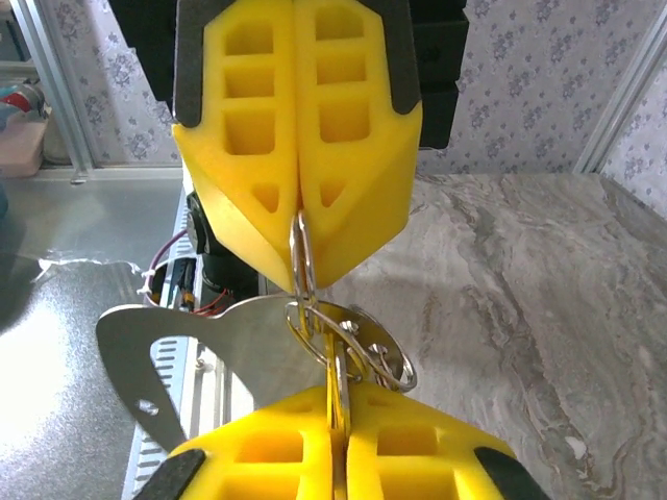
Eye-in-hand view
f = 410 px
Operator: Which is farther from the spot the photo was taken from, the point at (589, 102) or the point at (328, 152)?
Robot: the point at (589, 102)
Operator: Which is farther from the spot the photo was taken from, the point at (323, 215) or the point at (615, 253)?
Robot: the point at (615, 253)
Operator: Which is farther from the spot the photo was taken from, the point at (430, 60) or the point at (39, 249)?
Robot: the point at (39, 249)
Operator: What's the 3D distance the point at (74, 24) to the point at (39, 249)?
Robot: 33.1 centimeters
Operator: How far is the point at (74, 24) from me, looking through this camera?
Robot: 58.6 centimeters
